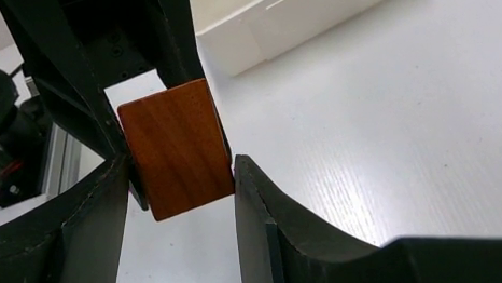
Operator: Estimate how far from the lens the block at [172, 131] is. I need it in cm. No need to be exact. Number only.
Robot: 15
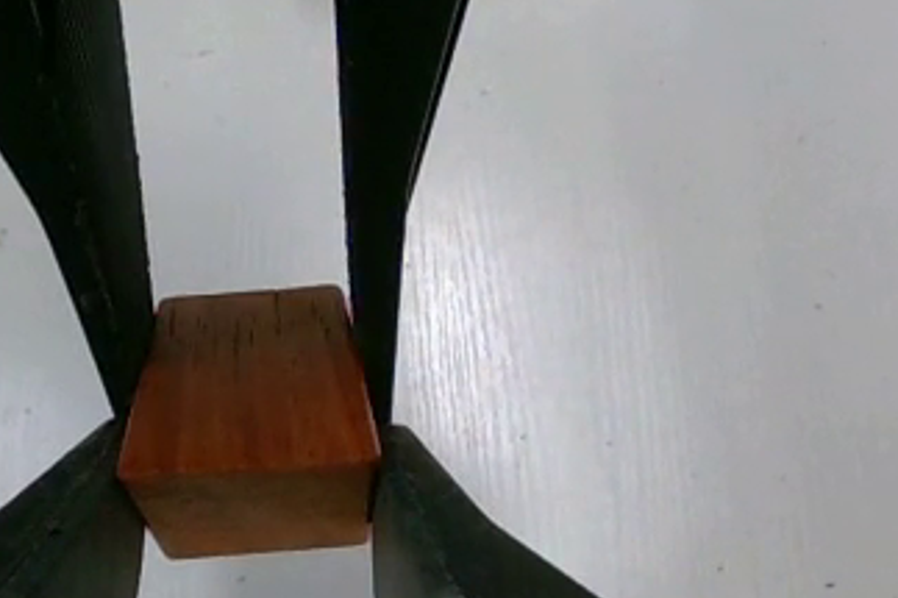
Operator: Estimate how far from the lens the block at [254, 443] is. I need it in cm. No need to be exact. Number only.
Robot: 14
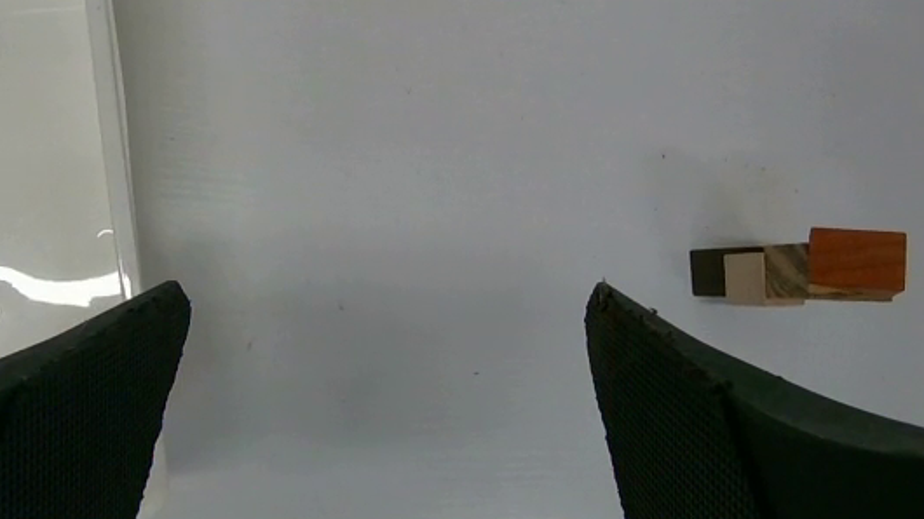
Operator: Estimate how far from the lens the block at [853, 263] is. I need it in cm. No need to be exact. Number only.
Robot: 35
